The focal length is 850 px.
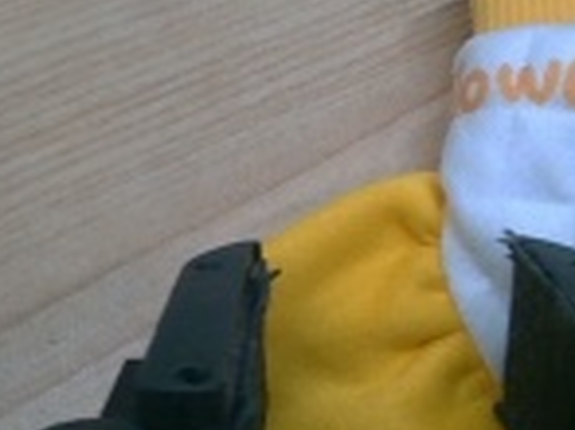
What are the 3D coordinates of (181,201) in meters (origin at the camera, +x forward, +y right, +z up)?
(0.126, -0.016, 0.002)

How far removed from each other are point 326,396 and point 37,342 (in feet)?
0.144

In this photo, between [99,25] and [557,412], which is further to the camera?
[99,25]

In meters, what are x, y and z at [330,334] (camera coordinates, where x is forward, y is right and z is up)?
(0.097, 0.005, -0.014)

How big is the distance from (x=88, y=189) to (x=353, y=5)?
0.054 meters

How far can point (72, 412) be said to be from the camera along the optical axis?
0.111m

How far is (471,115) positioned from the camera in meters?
0.103

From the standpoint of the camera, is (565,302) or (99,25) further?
(99,25)

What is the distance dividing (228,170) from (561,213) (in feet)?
0.168

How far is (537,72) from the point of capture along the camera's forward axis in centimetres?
10.0

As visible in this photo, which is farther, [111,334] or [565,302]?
[111,334]

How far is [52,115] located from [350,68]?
0.047 metres

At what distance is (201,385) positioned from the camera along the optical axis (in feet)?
0.235

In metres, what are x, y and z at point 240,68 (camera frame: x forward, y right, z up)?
(0.137, -0.007, 0.023)

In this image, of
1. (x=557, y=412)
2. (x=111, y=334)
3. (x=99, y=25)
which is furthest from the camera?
(x=99, y=25)

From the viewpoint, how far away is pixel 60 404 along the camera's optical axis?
0.111 meters

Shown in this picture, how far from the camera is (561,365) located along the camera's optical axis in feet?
0.261

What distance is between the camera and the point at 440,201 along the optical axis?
104 mm

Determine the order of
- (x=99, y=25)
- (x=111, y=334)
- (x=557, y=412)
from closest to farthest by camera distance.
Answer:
(x=557, y=412) → (x=111, y=334) → (x=99, y=25)

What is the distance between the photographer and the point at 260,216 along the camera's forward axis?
0.125 metres

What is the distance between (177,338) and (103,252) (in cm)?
4.8

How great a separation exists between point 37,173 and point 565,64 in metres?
0.076

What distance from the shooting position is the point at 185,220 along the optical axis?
0.124 meters
